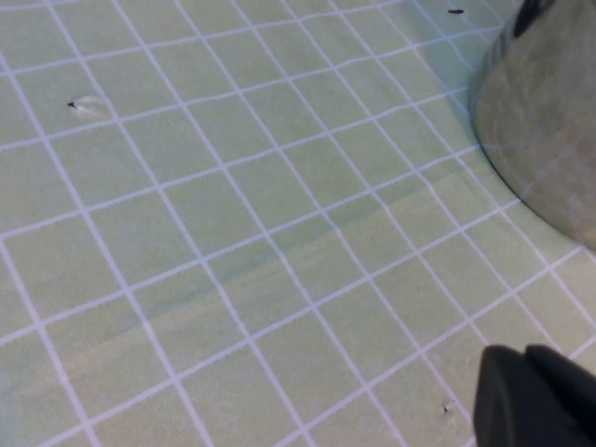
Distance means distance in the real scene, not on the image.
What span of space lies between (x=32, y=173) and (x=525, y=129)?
0.283 m

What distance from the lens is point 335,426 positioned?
10.36 inches

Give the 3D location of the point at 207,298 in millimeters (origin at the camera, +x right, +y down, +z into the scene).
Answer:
(-43, 31, 275)

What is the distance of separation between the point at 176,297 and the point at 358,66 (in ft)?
0.702

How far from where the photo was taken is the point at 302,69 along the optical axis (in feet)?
1.221

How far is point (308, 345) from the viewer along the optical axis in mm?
279

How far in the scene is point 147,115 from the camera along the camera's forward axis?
31.6 centimetres

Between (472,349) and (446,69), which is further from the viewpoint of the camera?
(446,69)

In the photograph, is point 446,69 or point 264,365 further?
point 446,69

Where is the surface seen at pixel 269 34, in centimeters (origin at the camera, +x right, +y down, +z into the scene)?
(-1.8, -13.4, 37.8)

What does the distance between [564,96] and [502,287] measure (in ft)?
0.374

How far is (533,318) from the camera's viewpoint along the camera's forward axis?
33.1 centimetres

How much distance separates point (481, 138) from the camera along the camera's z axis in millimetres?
386

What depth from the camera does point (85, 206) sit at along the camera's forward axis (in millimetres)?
279

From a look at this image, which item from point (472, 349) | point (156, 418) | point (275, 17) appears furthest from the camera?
point (275, 17)

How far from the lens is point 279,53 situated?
373 mm

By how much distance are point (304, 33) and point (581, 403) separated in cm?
34.3

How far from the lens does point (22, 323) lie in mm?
244

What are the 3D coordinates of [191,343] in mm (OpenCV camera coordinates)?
(-49, 50, 262)

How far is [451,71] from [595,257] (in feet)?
0.542

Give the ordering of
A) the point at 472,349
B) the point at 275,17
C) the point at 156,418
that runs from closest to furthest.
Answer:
the point at 156,418 < the point at 472,349 < the point at 275,17

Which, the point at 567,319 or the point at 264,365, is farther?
the point at 567,319
